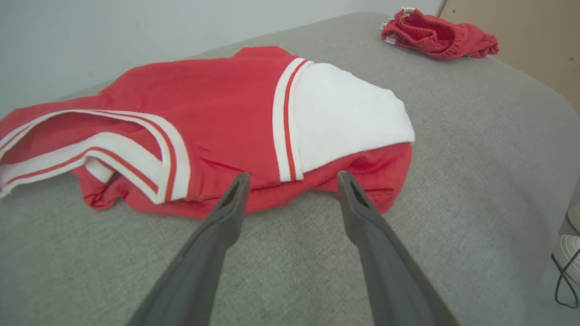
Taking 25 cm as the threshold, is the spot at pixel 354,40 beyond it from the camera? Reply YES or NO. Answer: YES
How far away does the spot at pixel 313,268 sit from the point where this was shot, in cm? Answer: around 14.4 cm
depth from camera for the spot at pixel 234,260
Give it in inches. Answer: around 5.6 in
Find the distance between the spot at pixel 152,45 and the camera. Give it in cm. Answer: around 46.0 cm
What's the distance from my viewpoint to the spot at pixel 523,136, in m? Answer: around 0.248 m
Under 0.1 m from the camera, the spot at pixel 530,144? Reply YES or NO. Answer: NO
